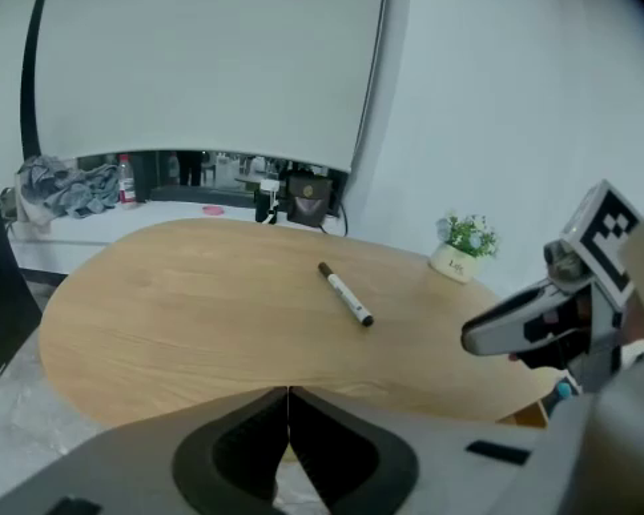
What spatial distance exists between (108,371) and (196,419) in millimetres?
153

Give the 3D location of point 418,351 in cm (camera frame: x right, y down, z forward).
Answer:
(12.9, 11.8, 23.7)

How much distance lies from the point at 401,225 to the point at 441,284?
326mm

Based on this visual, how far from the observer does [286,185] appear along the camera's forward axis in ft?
2.694

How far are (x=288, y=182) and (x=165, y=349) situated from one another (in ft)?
2.555

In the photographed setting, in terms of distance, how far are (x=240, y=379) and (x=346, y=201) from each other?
78.7cm

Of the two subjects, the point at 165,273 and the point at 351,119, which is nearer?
the point at 165,273

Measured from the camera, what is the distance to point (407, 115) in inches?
22.62

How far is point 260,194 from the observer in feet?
2.247

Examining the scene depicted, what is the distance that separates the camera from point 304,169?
0.807 m

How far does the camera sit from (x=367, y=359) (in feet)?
0.674

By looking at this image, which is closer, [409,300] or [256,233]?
[409,300]

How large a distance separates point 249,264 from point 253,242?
90 millimetres

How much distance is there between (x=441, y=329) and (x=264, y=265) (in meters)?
0.309

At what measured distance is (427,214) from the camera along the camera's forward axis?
73.4cm

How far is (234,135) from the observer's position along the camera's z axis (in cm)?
64.4

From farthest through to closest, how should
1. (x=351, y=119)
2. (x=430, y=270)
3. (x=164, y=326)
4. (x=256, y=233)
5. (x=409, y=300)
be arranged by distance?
(x=351, y=119), (x=430, y=270), (x=256, y=233), (x=409, y=300), (x=164, y=326)

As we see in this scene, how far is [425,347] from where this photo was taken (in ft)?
0.810

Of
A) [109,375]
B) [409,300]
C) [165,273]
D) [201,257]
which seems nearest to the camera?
[109,375]

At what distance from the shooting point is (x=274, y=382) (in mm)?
152

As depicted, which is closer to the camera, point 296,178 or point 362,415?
point 362,415

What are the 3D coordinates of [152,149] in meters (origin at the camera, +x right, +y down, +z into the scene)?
(-0.659, -0.471, 0.603)

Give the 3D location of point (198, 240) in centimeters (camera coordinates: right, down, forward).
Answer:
(-24.4, -4.1, 35.7)
